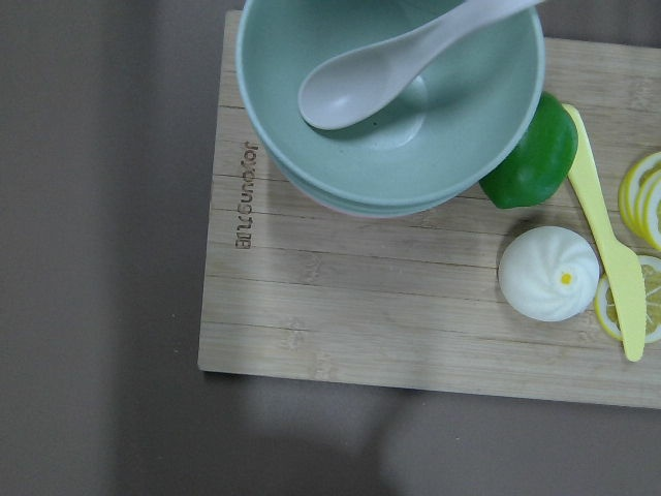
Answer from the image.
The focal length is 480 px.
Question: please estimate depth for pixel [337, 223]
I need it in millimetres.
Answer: Approximately 313 mm.

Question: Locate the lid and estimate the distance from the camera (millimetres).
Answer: I can't see the lid here.

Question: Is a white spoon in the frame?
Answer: Yes.

